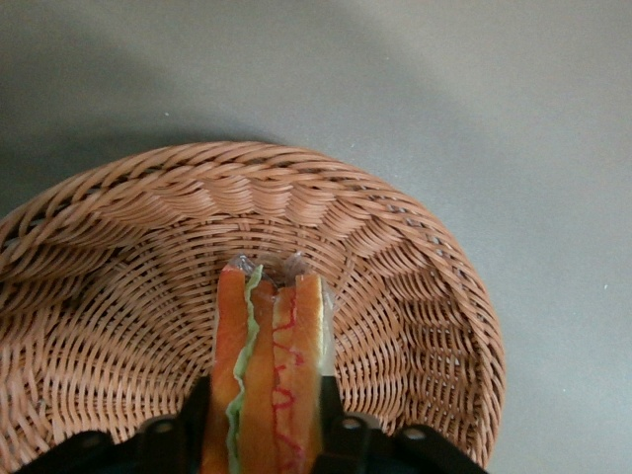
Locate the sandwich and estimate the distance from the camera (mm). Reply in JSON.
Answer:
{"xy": [268, 374], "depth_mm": 140}

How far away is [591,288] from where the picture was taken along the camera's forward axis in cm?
27.8

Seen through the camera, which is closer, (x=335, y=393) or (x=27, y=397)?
(x=335, y=393)

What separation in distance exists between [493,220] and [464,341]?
0.08m

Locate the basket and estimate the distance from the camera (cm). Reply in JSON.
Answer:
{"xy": [247, 177], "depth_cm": 16.5}

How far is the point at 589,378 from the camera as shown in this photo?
11.68 inches

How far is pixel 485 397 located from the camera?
0.698 ft

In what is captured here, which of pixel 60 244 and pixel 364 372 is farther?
pixel 364 372

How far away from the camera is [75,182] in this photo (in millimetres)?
140

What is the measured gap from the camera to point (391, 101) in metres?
0.22

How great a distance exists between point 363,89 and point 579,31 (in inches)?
5.60

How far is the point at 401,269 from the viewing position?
8.10 inches

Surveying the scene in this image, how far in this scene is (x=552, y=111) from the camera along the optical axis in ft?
0.79

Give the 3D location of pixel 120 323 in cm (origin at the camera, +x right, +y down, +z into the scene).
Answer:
(-10.3, 4.2, 19.9)

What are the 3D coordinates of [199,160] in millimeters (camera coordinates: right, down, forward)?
(-47, -32, 152)

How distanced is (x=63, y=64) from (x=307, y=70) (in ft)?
0.38

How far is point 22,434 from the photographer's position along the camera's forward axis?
194mm

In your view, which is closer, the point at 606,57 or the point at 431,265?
the point at 431,265

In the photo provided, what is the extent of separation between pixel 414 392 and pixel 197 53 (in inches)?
9.05
